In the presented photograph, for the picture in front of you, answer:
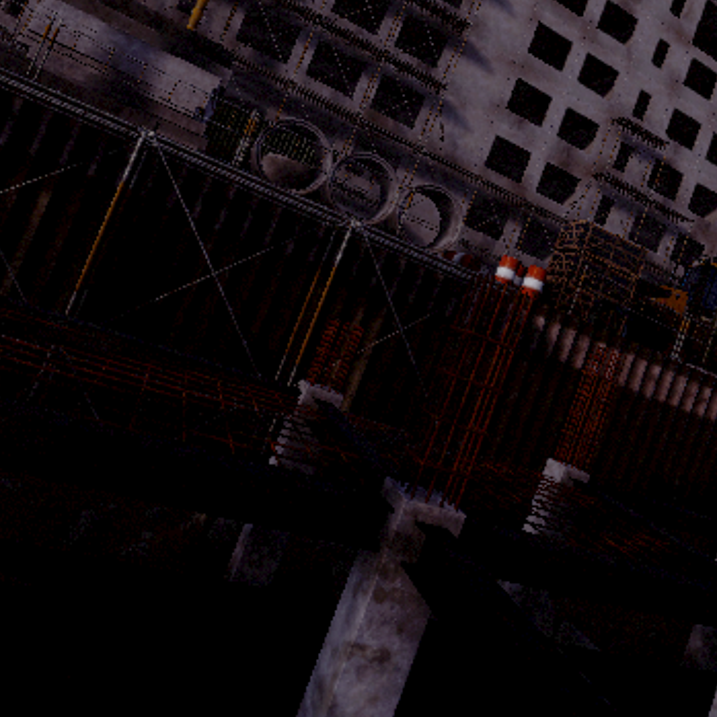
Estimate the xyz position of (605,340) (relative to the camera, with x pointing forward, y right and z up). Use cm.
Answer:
(1675, 659, 51)

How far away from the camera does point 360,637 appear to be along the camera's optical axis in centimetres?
584

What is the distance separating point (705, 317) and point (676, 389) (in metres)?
5.80

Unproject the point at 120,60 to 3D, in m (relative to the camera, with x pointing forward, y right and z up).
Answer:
(16.17, -5.57, 7.17)

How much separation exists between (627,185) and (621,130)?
428 centimetres

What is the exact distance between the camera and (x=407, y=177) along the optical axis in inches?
1535

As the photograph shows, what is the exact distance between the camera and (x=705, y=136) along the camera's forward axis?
43.4 meters

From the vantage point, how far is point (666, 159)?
4294 cm

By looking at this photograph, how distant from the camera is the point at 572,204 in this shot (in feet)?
134

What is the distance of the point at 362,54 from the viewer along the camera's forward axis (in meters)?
37.2

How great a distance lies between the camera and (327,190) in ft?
49.3

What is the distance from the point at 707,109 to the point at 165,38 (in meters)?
41.3

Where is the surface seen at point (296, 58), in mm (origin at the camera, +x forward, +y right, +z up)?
(36451, -3349, 16944)

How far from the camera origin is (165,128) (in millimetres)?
16910

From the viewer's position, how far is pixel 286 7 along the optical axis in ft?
117

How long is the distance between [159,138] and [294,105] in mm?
27157

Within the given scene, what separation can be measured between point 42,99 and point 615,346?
14.1 m
